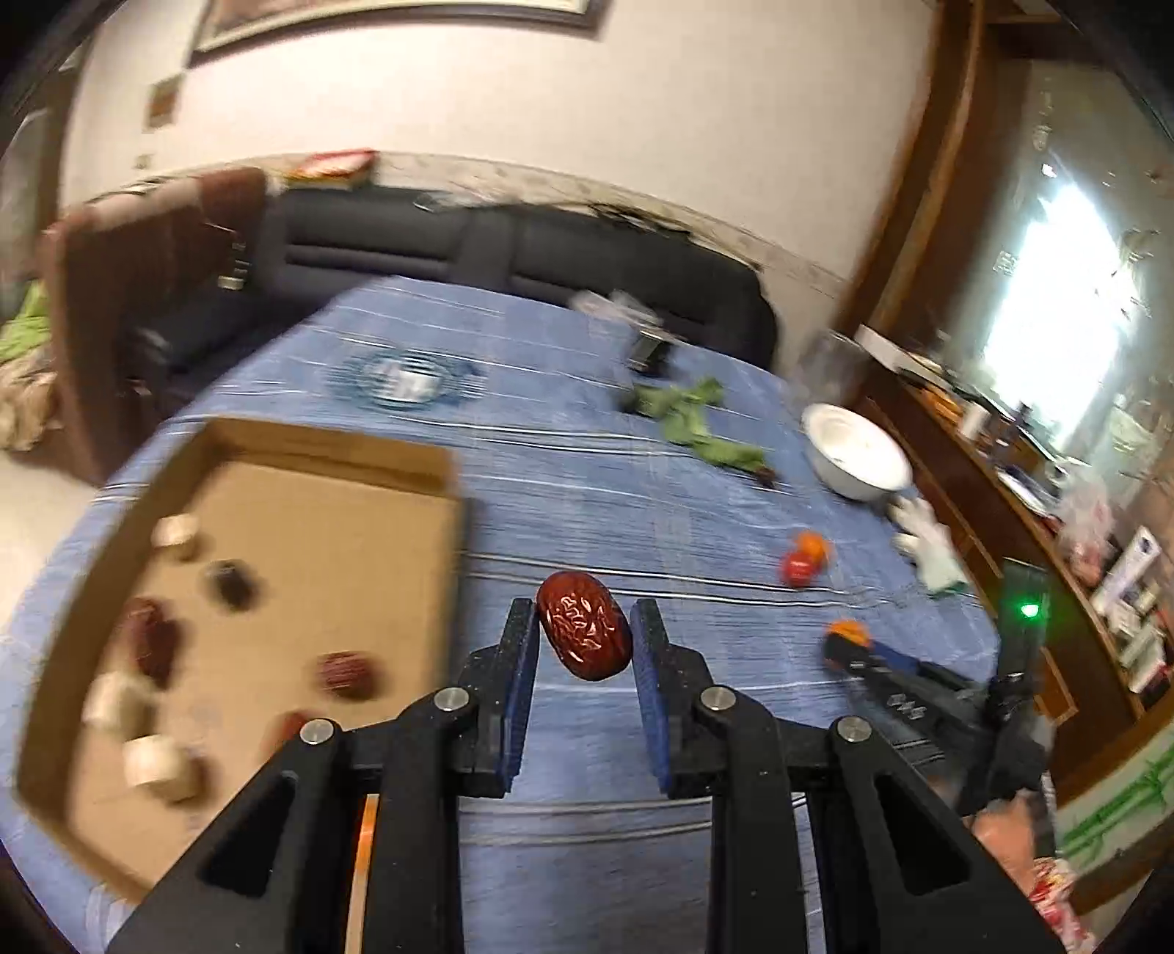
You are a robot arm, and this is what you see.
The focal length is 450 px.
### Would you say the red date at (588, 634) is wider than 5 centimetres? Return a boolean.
False

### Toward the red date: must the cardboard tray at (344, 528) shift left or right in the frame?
Right

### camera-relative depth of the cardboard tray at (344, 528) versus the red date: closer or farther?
Farther

